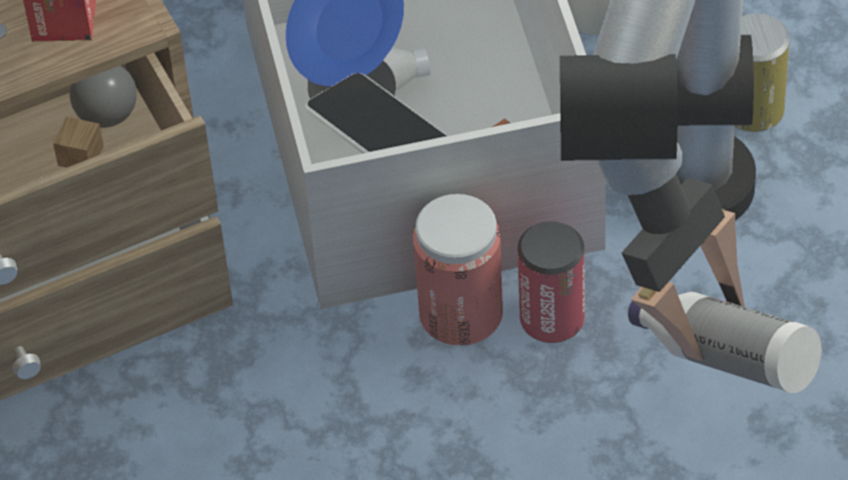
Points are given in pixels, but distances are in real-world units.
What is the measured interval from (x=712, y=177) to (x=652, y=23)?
0.562 m

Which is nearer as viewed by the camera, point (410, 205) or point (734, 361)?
point (734, 361)

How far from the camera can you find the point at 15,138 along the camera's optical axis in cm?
312.8

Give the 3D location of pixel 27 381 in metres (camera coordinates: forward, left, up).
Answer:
(3.115, 0.395, -0.141)

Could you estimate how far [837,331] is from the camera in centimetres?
314.4

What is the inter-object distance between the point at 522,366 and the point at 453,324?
0.271 feet

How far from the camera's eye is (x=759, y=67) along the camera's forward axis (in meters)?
3.221

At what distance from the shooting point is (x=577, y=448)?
10.075 ft

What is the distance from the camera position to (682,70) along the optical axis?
3.064 meters

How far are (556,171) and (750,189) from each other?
0.237 metres

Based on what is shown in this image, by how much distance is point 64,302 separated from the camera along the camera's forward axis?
305.1cm

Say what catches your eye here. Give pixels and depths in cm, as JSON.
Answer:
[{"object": "ball", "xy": [104, 97], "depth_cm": 308.2}, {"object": "phone", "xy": [369, 116], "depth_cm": 320.4}]

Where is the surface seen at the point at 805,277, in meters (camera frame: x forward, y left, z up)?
(3.188, -0.389, -0.038)

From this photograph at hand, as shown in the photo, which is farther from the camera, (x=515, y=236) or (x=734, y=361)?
(x=515, y=236)

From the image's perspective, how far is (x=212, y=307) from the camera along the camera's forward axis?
3165 mm

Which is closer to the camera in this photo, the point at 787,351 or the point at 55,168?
the point at 787,351

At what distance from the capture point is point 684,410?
10.148 feet

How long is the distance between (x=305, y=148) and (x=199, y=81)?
1.257 feet
